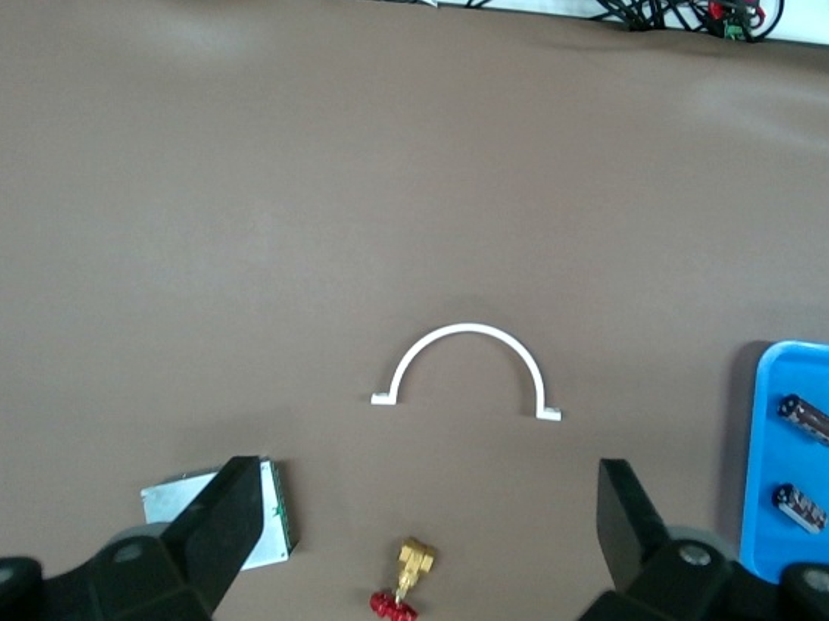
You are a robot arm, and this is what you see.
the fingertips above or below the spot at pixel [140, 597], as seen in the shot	above
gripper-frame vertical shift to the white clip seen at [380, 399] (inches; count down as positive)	4.1
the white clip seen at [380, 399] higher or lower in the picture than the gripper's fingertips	higher
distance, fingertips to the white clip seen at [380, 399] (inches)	17.2
